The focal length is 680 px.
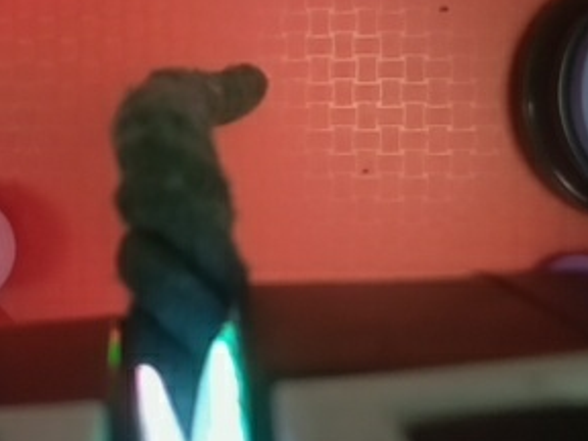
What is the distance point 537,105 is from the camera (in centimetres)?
21.7

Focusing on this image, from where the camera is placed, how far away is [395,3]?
22.3 centimetres

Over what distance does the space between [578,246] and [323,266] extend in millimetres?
86

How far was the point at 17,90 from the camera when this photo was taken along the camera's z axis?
0.221 meters

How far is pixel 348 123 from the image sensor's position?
0.750 feet

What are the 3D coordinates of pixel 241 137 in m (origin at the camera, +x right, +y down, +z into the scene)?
(-0.017, -0.028, 0.227)

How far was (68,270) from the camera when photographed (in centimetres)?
23.2

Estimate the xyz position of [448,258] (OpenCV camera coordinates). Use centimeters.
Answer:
(5.2, 1.2, 23.8)

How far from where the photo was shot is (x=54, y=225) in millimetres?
229

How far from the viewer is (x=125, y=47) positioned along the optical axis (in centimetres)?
22.1

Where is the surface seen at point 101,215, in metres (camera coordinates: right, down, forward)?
(-0.066, -0.001, 0.229)

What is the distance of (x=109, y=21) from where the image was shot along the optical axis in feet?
0.718

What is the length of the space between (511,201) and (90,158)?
143 mm

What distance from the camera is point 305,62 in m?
0.224
